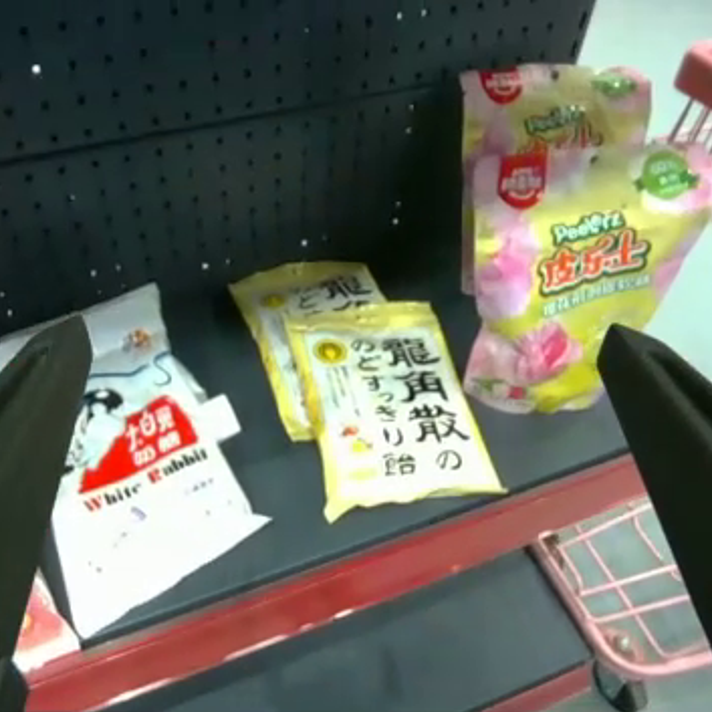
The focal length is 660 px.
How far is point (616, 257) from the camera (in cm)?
45.9
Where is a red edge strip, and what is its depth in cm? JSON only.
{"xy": [164, 654], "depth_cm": 41.7}
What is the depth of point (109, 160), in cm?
49.2
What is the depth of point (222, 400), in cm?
49.1
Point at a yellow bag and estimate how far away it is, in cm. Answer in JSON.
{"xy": [396, 432], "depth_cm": 48.4}
